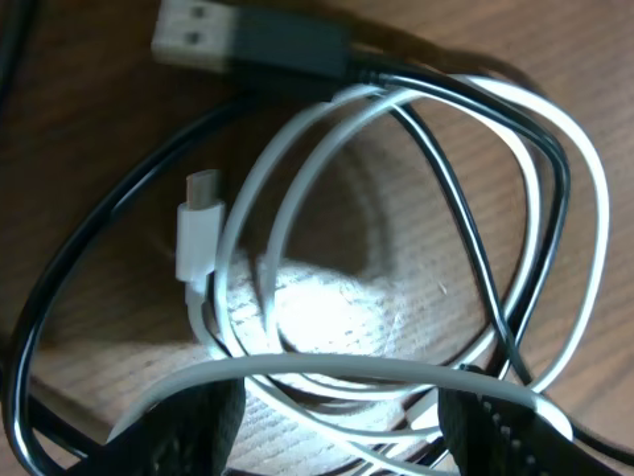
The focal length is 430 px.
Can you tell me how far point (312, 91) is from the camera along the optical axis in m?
0.082

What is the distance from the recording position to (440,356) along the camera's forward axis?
0.129 meters

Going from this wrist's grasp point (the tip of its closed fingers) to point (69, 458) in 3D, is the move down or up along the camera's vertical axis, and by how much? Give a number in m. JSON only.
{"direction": "down", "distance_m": 0.021}

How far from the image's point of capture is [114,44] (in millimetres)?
81

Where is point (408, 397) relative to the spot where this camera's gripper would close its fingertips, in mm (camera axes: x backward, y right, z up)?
(-33, 23, -14)

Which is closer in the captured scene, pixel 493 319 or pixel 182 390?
pixel 182 390

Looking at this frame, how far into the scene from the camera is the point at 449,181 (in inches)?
4.23

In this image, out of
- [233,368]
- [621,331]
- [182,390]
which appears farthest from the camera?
[621,331]

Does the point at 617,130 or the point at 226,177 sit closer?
the point at 226,177

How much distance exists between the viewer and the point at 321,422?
122 mm

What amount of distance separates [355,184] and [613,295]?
105 millimetres

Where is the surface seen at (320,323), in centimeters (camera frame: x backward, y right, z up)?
(-11.5, 0.1, -2.3)

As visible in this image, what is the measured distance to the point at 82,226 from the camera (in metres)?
0.091

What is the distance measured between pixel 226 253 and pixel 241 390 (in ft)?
0.115

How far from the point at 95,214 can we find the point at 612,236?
0.477 feet

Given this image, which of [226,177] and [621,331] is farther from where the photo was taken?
[621,331]

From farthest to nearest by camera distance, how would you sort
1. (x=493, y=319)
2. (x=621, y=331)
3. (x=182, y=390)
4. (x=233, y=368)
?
(x=621, y=331)
(x=493, y=319)
(x=233, y=368)
(x=182, y=390)

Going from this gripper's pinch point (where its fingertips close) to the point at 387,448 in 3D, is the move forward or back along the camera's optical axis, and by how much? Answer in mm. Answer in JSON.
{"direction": "forward", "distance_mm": 38}

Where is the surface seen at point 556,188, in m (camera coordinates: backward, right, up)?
(-0.118, 0.068, 0.014)

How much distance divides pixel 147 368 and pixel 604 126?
5.42 inches

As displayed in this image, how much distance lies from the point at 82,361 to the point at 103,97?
0.060 meters

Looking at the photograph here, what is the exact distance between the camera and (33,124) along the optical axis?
0.272 feet

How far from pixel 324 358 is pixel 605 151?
10.0 centimetres

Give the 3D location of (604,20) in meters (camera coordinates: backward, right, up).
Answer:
(-0.104, 0.073, 0.055)

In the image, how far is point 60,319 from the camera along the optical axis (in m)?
0.097

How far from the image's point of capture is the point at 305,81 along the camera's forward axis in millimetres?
78

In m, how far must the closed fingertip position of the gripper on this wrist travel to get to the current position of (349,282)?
0.028
